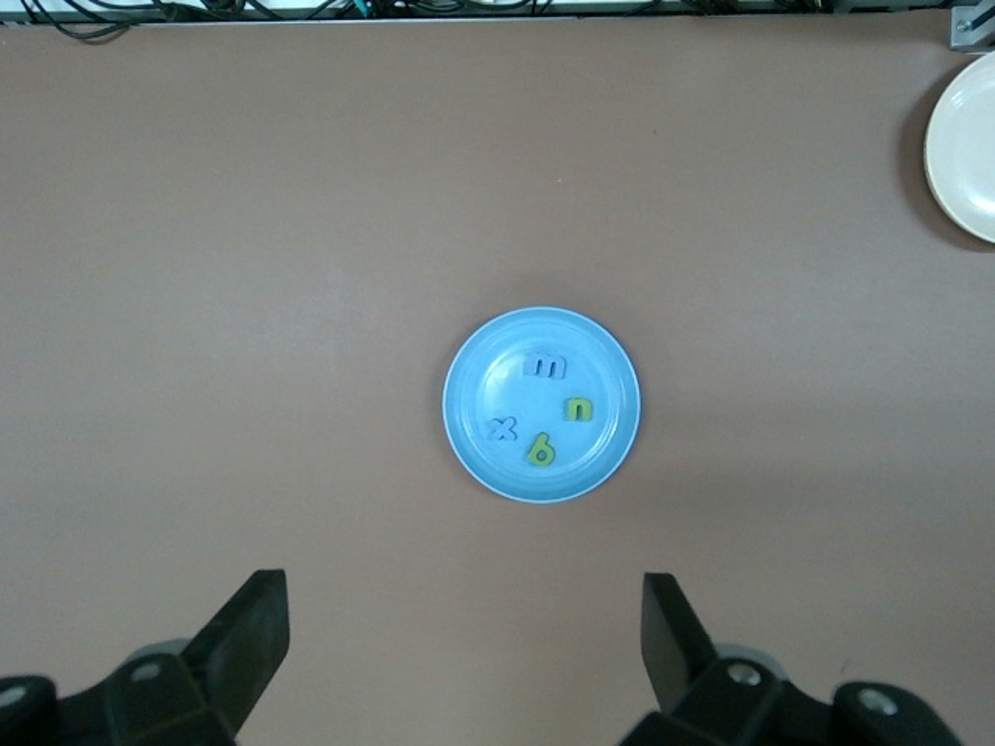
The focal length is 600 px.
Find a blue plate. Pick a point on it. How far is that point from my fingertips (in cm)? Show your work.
Where the fingertips would meet: at (464, 607), depth ≈ 16.4 cm
Blue plate: at (543, 404), depth ≈ 63.1 cm
Ahead = object depth - fingertip depth = 63.1 - 16.4 = 46.7 cm
Right of the fingertips ≈ 5.3 cm
Down from the fingertips ≈ -3.6 cm
Straight-line distance = √(ahead² + right² + down²) = √(46.7² + 5.3² + (-3.6)²) = 47.1 cm
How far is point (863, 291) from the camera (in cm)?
62.9
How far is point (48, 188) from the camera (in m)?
0.640
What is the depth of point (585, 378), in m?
0.629
